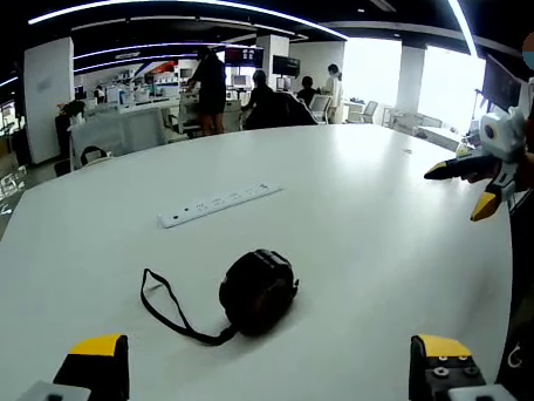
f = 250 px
Measured across, the tape at [257, 289] comes to 9.2 cm.
